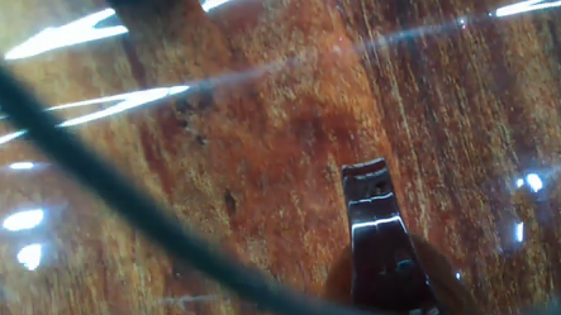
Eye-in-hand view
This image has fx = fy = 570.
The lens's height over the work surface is 47.3 cm.
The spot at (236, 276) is 0.0 cm above the work surface.
